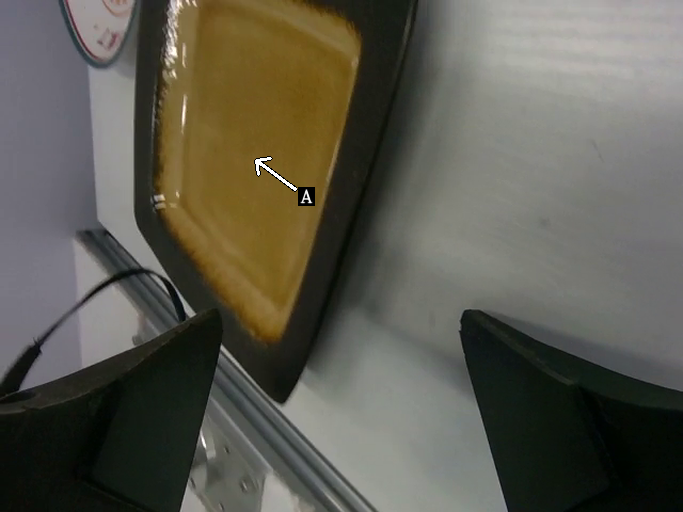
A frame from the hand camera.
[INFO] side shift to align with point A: left 4 centimetres
